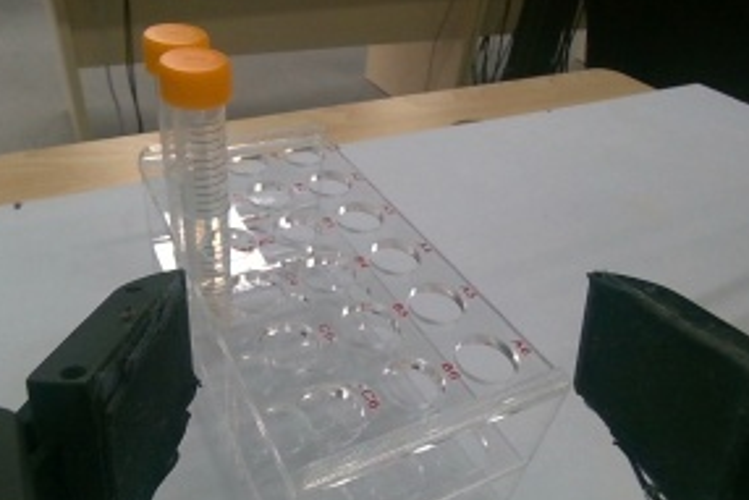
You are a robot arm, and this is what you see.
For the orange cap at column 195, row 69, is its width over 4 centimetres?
nope
